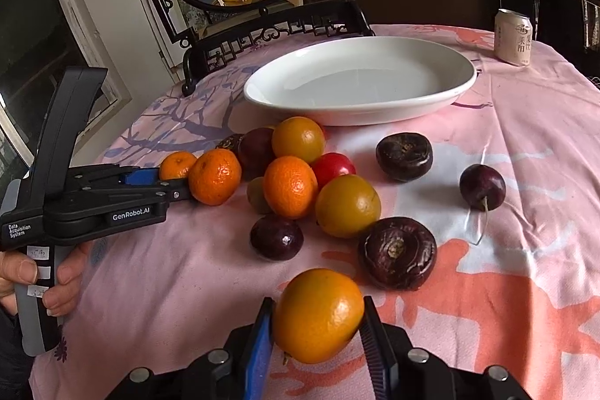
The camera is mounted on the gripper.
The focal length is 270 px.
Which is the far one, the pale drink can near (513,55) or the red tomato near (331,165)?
The pale drink can

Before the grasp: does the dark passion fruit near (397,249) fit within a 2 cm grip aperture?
No

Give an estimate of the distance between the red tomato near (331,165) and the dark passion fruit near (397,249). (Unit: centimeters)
7.2 cm

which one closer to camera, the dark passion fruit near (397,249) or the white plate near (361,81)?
The dark passion fruit

